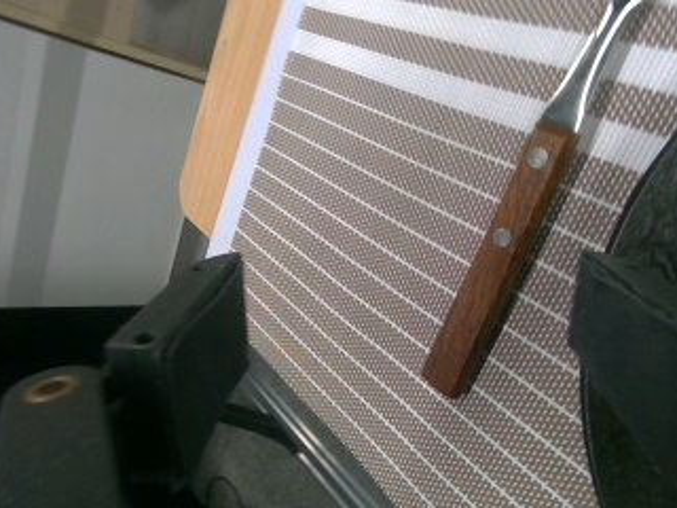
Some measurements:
**Guess how far the spot at pixel (417, 246) is from the lens. Report lengths in cm.**
approx. 18.3 centimetres

**Measure the straight-line distance from the spot at pixel (373, 73) to the spot at pixel (70, 229). Report lengths in cm.**
approx. 120.5 centimetres

**Compute the norm of the vector from the spot at pixel (633, 102) to the spot at pixel (417, 246). Report lengths in cm.**
approx. 8.7 centimetres

**Please report the distance between the lens and the spot at pixel (458, 379). Report lengths in cm.**
approx. 15.9 centimetres

**From where this photo was taken, how far away is the spot at pixel (151, 322) (cm)?**
approx. 7.4 centimetres

**Please give distance of the spot at pixel (221, 111) from the spot at pixel (458, 379). Report lengths in cm.**
approx. 25.2 centimetres

